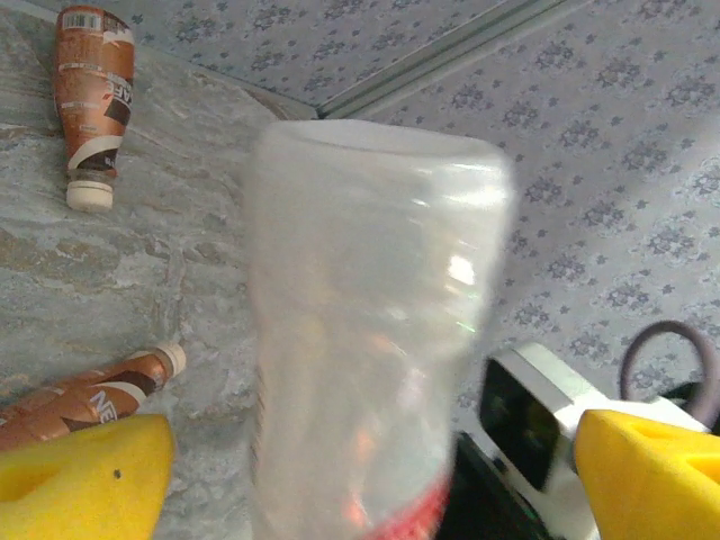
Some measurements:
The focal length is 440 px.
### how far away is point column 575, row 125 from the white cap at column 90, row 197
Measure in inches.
It's about 23.1 inches.

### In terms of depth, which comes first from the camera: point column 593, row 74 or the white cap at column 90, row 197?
The white cap at column 90, row 197, it seems.

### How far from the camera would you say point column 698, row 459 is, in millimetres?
The camera is 68 millimetres from point column 698, row 459.

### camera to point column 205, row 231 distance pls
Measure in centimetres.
The depth is 47.5 centimetres.

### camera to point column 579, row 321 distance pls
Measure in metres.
0.626 metres or so.

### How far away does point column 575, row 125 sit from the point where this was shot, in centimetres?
Looks like 60.4 centimetres.

